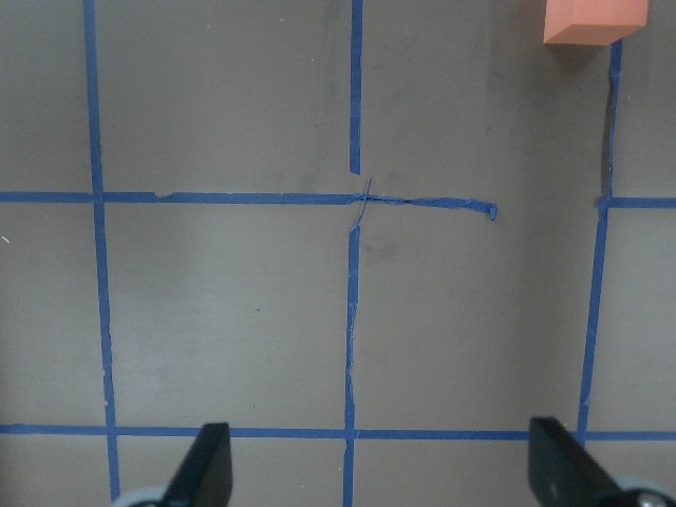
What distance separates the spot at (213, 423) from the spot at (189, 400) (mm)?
Close to 34 mm.
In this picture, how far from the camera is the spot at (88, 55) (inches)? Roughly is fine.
That's 18 in.
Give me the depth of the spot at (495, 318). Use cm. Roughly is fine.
Somewhere near 49 cm.
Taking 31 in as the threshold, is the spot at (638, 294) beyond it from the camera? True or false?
False
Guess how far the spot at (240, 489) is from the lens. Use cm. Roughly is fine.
Approximately 51 cm.
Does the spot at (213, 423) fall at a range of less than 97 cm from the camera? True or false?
True
